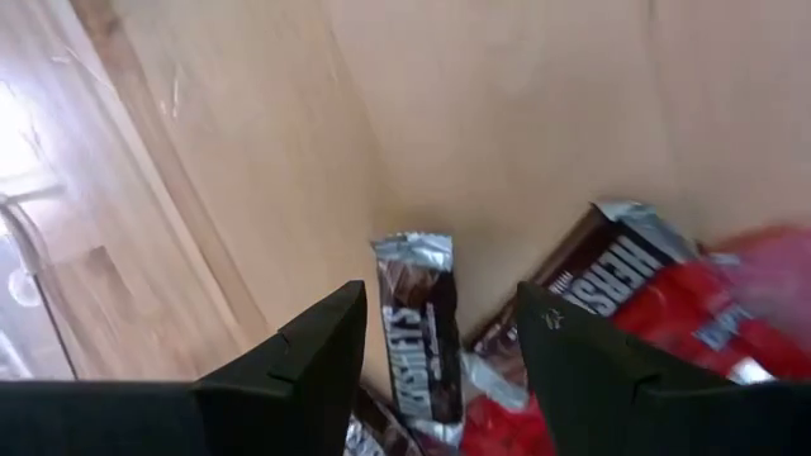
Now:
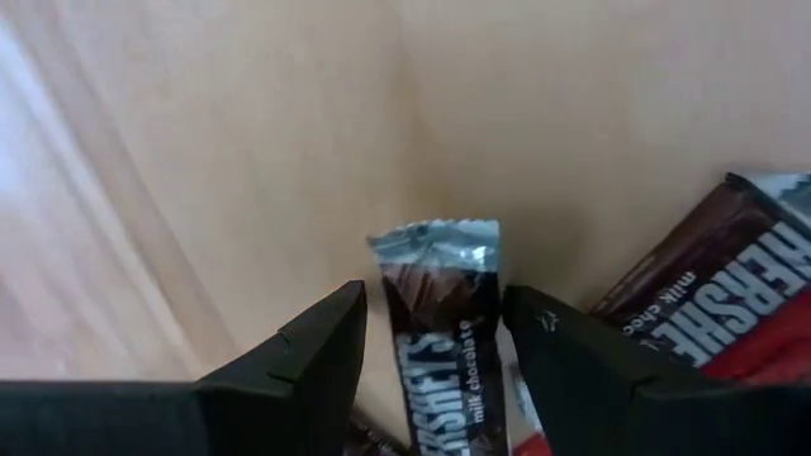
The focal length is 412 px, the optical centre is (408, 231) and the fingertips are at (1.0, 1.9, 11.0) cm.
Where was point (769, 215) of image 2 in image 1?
[616, 231]
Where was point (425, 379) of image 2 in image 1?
[400, 341]
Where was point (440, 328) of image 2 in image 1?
[411, 306]
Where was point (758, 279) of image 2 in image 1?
[613, 276]
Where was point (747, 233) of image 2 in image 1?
[603, 244]
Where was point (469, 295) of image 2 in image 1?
[431, 285]
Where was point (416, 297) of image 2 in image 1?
[396, 283]
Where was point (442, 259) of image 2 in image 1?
[416, 259]
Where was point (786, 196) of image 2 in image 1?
[623, 219]
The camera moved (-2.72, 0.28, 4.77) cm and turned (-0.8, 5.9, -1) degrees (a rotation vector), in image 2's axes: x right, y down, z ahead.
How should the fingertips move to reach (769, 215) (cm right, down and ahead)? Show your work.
In image 1: (616, 231)
Lens distortion: small
Without the rotation = (616, 231) rotated by (0.8, -5.9, 1) degrees = (565, 228)
Parallax in x = 565 - 769 = -204 px
Pixels from centre = 565 - 408 = 157 px
Depth = (focal length * move right - pixels from centre * move ahead) / parallax = (412 * (-2.72) - 157 * 4.77) / (-204) = (-1120.64 - 748.89) / (-204) = -1869.53 / (-204) = 9.2 cm
Right of the camera: about 8.2 cm
Down from the camera: about -0.4 cm
Offset = (right, down, depth) - fingertips = (8.2, -0.4, 9.2) - (1.0, 1.9, 11.0) = (7.2, -2.3, -1.8) cm
Between the fingers? no
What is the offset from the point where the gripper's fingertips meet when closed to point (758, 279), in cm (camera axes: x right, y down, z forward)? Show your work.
In image 1: (613, 276)
Lens distortion: small
Without the rotation = (613, 276) rotated by (0.8, -5.9, 1) degrees = (562, 271)
Parallax in x = 562 - 758 = -196 px
Pixels from centre = 562 - 408 = 154 px
Depth = (focal length * move right - pixels from centre * move ahead) / parallax = (412 * (-2.72) - 154 * 4.77) / (-196) = (-1120.64 - 734.58) / (-196) = -1855.22 / (-196) = 9.5 cm
Right of the camera = (x - centre x) * depth / focal length = (758 - 408) * 9.5 / 412 = 8.1 cm
Down from the camera = (y - centre y) * depth / focal length = (279 - 231) * 9.5 / 412 = 1.1 cm
Offset = (right, down, depth) - fingertips = (8.1, 1.1, 9.5) - (1.0, 1.9, 11.0) = (7.1, -0.8, -1.5) cm
Between the fingers? no
